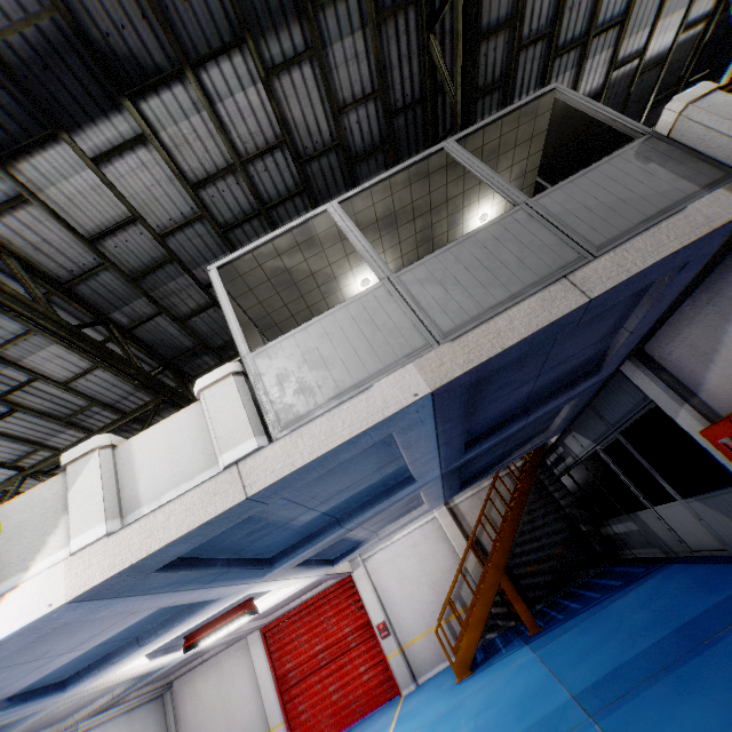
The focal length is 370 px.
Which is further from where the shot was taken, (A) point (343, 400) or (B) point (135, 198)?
(B) point (135, 198)

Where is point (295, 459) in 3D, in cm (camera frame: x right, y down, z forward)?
(-70, 93, 363)

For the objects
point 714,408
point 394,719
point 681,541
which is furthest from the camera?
point 394,719

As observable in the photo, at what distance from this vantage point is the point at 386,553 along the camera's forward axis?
13.8m

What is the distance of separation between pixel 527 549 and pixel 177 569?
12.4 meters

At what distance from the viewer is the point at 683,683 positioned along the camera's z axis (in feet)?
15.1

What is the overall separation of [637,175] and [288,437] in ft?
17.0

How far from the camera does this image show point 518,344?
379 centimetres

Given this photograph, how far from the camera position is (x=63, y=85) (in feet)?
15.3

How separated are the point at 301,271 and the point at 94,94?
11.4 ft

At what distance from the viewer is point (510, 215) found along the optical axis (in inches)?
180

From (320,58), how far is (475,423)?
626cm

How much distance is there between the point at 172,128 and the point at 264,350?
3.97m

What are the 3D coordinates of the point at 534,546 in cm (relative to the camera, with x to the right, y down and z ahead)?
(595, 635, 1290)

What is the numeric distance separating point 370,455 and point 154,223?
5.50 m

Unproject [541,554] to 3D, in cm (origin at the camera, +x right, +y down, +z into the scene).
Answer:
(612, 655, 1275)

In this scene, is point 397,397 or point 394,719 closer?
point 397,397

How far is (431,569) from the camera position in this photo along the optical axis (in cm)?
1321

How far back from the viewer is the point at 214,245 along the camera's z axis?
285 inches

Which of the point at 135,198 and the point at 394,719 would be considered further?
the point at 394,719

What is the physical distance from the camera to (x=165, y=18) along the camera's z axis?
465 centimetres

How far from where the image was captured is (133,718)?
11578mm

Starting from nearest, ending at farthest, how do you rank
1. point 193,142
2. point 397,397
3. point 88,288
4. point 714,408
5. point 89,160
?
point 397,397 < point 89,160 < point 193,142 < point 714,408 < point 88,288
